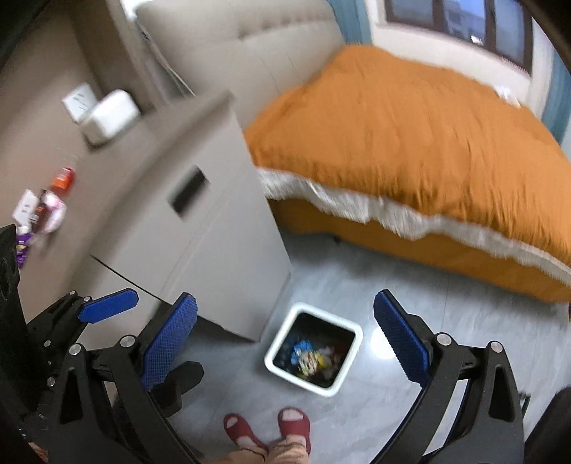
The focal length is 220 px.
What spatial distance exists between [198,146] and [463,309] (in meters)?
1.091

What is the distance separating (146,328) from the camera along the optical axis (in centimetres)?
7.2

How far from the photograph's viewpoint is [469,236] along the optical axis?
47.0 centimetres

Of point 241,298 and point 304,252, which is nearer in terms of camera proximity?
point 241,298

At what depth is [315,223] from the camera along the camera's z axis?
2.646 ft

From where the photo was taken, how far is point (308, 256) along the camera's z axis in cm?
99.0

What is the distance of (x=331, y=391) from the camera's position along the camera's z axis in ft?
1.410

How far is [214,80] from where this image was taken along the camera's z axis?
502mm

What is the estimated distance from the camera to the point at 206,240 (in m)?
0.376

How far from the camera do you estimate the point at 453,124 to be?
0.568 meters

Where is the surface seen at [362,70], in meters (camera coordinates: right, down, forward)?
(0.445, -0.934, 0.928)

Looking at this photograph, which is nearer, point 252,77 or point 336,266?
point 252,77

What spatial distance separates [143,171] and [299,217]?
635 millimetres

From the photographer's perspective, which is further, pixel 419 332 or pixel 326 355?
pixel 326 355

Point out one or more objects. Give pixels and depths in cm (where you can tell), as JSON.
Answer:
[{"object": "white box", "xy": [109, 116]}, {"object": "bin", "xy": [314, 348], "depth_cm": 70.4}]

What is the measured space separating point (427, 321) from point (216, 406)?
940 mm

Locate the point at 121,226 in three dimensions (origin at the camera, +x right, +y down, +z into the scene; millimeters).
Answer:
(-199, -10, 214)

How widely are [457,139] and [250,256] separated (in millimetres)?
768
